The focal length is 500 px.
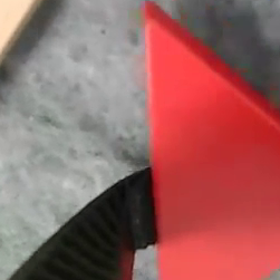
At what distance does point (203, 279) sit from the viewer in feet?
0.410

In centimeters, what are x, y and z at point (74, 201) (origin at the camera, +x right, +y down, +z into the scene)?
(-1.7, 1.6, 13.7)

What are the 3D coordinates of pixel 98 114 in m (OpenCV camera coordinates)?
(-0.009, -0.006, 0.117)

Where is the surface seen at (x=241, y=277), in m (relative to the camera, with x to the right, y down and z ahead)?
(0.025, 0.033, 0.123)

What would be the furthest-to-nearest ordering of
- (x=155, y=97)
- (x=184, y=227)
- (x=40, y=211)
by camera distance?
(x=40, y=211)
(x=184, y=227)
(x=155, y=97)

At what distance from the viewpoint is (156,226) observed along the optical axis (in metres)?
0.116

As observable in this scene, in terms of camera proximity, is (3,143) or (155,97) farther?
(3,143)

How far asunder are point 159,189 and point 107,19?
0.036 meters

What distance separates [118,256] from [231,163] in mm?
28

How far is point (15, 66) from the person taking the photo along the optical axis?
0.114 m

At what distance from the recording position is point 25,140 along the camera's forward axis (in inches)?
4.99

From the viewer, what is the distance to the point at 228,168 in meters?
0.102

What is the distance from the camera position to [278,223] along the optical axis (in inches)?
4.34

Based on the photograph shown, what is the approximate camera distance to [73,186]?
0.439ft

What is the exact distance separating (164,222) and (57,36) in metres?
0.046

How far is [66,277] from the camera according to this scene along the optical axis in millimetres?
94

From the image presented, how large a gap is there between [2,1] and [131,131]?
40 millimetres

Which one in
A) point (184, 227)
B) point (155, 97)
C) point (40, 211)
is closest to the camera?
point (155, 97)

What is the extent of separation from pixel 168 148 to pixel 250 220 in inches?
1.04

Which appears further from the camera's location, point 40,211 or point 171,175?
point 40,211

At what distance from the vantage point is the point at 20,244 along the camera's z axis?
154mm

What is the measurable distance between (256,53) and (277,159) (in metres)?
0.022

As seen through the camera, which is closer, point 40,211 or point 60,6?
point 60,6
